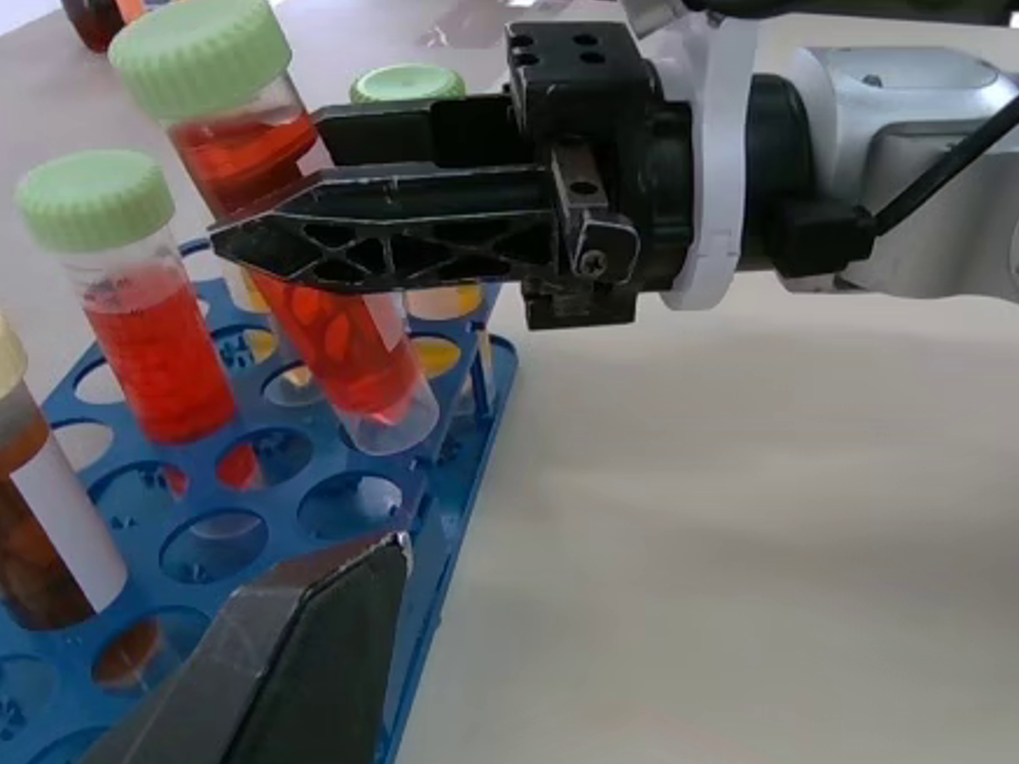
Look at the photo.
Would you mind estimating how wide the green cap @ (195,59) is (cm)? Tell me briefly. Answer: About 3.3 centimetres.
